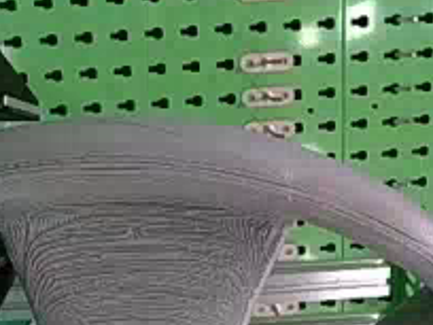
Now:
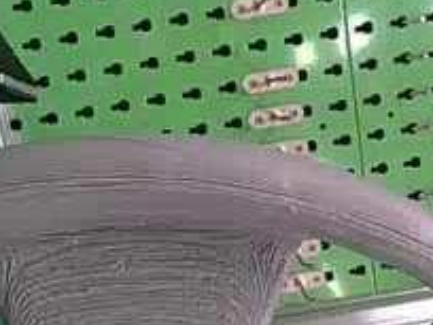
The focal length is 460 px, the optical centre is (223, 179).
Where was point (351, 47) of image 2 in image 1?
[345, 38]
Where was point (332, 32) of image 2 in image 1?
[329, 22]
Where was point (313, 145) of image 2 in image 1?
[299, 127]
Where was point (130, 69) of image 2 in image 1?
[135, 36]
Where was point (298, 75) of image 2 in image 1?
[292, 59]
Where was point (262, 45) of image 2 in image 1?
[262, 27]
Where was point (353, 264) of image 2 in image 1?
[325, 241]
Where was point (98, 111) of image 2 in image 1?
[101, 74]
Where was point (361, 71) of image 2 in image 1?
[352, 62]
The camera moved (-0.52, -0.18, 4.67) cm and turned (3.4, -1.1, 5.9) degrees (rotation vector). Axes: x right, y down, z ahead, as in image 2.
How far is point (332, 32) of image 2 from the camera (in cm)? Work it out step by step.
Match in image 1: (329, 22)
Lens distortion: small
Without the rotation = (329, 22) rotated by (-3.4, 1.1, -5.9) degrees = (321, 41)
Disparity in x = 321 - 332 = -11 px
Pixels from centre = 321 - 223 = 98 px
Depth = (focal length * move right - pixels from centre * move ahead) / disparity = (460 * (-0.52) - 98 * 4.67) / (-11) = (-239.2 - 457.66) / (-11) = -696.86 / (-11) = 63.4 cm
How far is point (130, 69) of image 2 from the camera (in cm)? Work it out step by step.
Match in image 1: (135, 36)
Lens distortion: small
Without the rotation = (135, 36) rotated by (-3.4, 1.1, -5.9) degrees = (133, 75)
Disparity in y = 75 - 69 = 6 px, too small to triangulate
Depth ~ 62.2 cm
